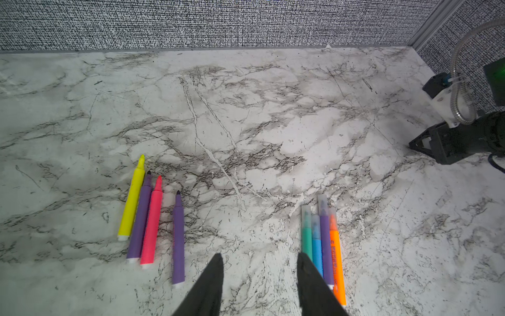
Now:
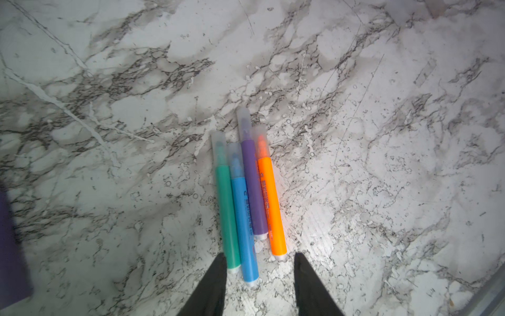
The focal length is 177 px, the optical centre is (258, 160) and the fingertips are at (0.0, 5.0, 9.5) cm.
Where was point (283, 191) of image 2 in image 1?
[343, 257]
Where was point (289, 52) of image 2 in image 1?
[351, 164]
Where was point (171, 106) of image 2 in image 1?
[279, 181]
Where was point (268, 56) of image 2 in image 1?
[338, 163]
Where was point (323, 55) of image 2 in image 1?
[373, 171]
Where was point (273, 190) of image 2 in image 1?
[339, 255]
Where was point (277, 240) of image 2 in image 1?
[340, 293]
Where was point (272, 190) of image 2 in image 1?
[338, 255]
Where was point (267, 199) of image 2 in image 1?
[335, 260]
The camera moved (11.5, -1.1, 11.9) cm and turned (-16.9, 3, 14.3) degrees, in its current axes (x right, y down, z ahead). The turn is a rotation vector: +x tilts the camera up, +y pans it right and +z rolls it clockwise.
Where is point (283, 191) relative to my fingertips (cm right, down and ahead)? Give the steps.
Match in image 1: (343, 257)
Lens distortion: small
With the camera's turn undone = (343, 257) rotated by (16.9, -3, -14.3) degrees = (338, 177)
Disparity in x = 338 - 283 = 55 px
Pixels from centre = 338 - 258 = 80 px
Depth = (focal length * move right - pixels from centre * move ahead) / disparity = (177 * 11.5 - 80 * 11.9) / 55 = (2035.5 - 952) / 55 = 1083.5 / 55 = 19.7 cm
Right of the camera ≈ 2.8 cm
Down from the camera ≈ 3.2 cm
Offset = (right, down, depth) - fingertips = (2.8, 3.2, 19.7) - (0.0, 5.0, 9.5) = (2.8, -1.8, 10.2) cm
If I closed now, would that point be between the fingertips? no
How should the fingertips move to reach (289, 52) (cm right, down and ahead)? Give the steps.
Match in image 1: (351, 164)
Lens distortion: small
With the camera's turn undone = (351, 164) rotated by (16.9, -3, -14.3) degrees = (336, 88)
Disparity in x = 336 - 289 = 47 px
Pixels from centre = 336 - 258 = 78 px
Depth = (focal length * move right - pixels from centre * move ahead) / disparity = (177 * 11.5 - 78 * 11.9) / 47 = (2035.5 - 928.2) / 47 = 1107.3 / 47 = 23.6 cm
Right of the camera ≈ 4.2 cm
Down from the camera ≈ -13.6 cm
Offset = (right, down, depth) - fingertips = (4.2, -13.6, 23.6) - (0.0, 5.0, 9.5) = (4.2, -18.6, 14.1) cm
If I closed now, would that point be between the fingertips? no
